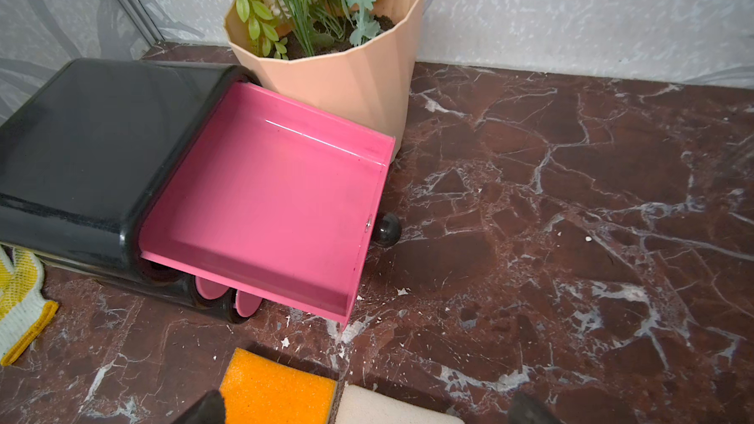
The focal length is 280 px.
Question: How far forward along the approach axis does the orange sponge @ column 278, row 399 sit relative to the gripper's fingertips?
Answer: Only counting the approach direction, the orange sponge @ column 278, row 399 is forward of the fingertip plane by 11.8 cm.

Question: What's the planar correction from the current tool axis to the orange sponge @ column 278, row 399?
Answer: The in-plane displacement from the gripper axis to the orange sponge @ column 278, row 399 amounts to 8.3 cm left and 16.2 cm down.

